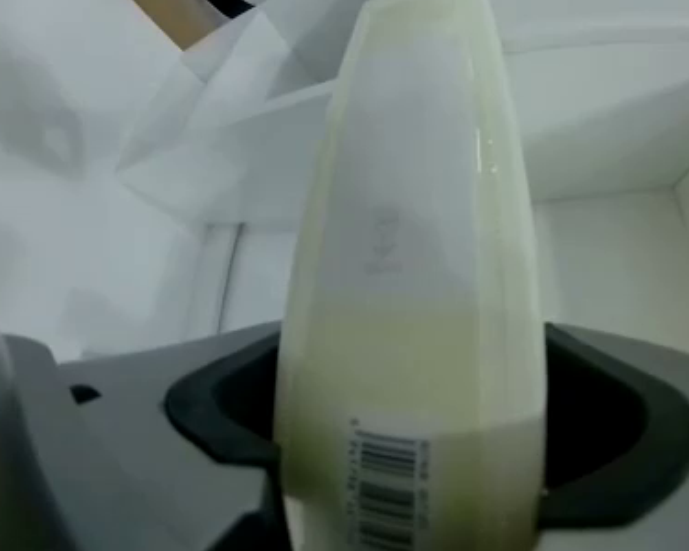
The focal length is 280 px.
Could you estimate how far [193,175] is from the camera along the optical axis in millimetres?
349

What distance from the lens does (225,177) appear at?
1.109 feet

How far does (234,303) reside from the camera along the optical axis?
0.543m

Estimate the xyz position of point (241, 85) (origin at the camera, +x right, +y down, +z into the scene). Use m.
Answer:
(-0.155, -0.244, 0.323)

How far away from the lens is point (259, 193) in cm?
36.8

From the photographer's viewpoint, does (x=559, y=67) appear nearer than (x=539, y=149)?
Yes

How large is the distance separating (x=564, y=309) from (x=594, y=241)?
0.287 feet

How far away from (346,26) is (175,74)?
356mm

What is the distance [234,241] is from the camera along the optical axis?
0.557 m

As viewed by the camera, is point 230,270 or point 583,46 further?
point 230,270

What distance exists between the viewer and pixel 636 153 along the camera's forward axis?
0.475 feet

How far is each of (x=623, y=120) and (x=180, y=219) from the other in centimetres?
67.1

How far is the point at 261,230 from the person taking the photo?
529 mm

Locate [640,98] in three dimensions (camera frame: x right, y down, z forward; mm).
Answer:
(201, -109, 93)

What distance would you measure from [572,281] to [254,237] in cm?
51.5

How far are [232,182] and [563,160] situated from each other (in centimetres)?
38.3

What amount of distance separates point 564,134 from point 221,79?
39.6cm

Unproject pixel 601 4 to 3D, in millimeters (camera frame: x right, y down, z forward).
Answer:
(139, -144, 60)

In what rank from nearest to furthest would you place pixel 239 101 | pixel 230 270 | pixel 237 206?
pixel 239 101 < pixel 237 206 < pixel 230 270

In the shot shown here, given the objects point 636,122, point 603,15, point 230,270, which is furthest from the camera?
point 230,270

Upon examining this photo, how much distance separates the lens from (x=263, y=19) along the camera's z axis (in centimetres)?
31.6

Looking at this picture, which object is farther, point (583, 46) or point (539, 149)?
point (539, 149)

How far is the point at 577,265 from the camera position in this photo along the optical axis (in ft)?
0.803
